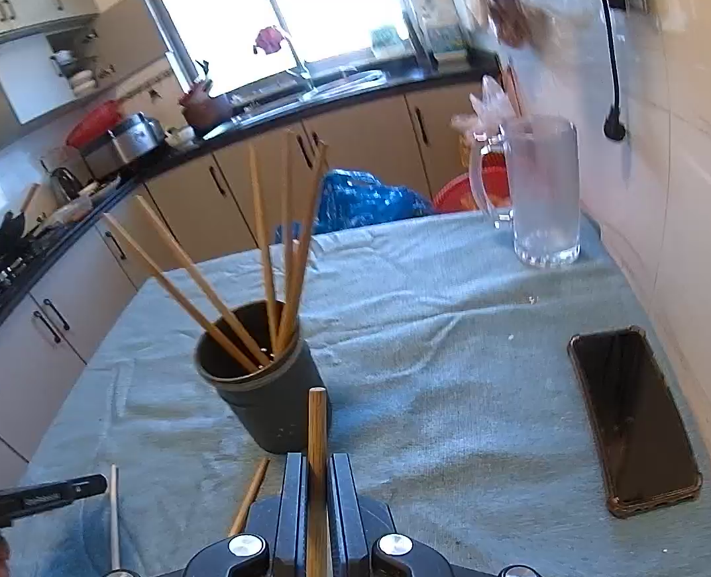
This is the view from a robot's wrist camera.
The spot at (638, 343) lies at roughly 28.9 cm from the camera.
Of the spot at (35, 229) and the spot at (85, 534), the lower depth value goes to the spot at (85, 534).
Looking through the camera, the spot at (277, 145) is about 140.4 cm away.
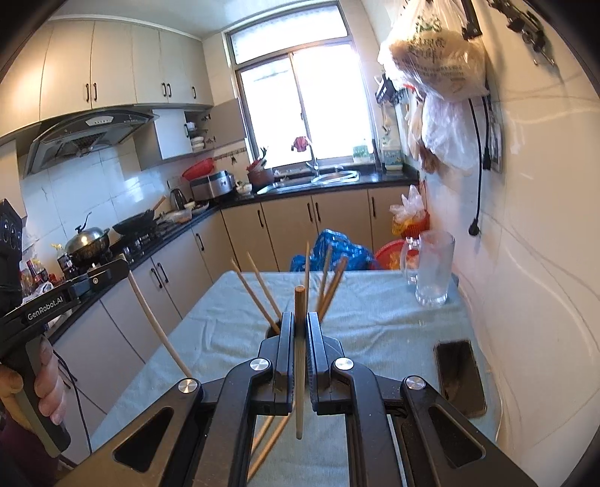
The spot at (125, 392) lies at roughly 34.3 cm from the camera.
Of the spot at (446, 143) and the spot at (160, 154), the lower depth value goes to the spot at (446, 143).
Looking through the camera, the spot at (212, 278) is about 159.3 cm away.
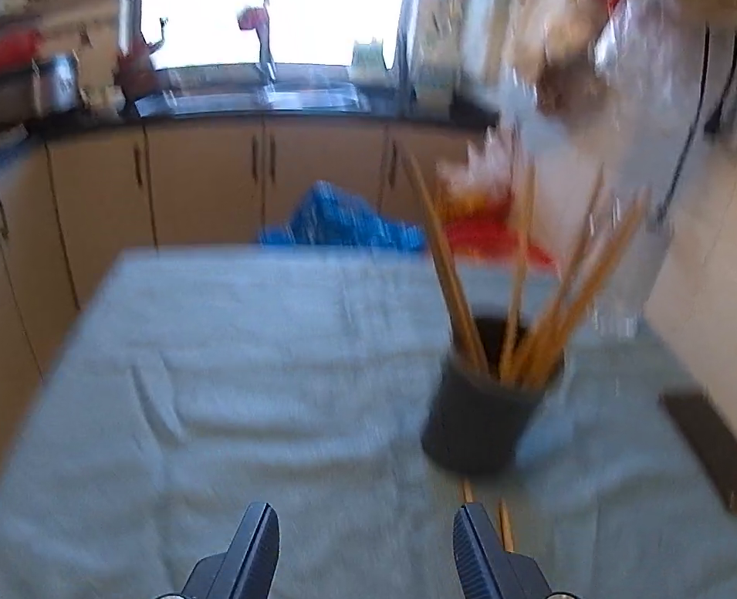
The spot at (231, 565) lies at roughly 8.2 cm from the camera.
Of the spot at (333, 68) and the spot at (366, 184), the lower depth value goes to the spot at (366, 184).
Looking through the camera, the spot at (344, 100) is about 151.8 cm away.
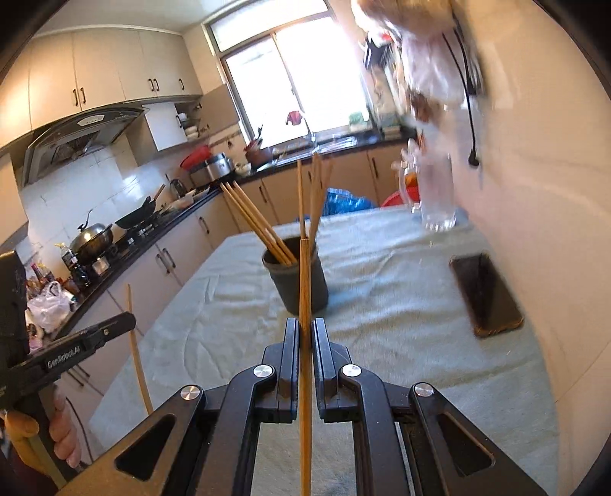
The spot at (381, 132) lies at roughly 153.4 cm from the camera.
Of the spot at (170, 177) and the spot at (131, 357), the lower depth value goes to the spot at (131, 357).
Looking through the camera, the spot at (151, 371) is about 33.1 cm away.
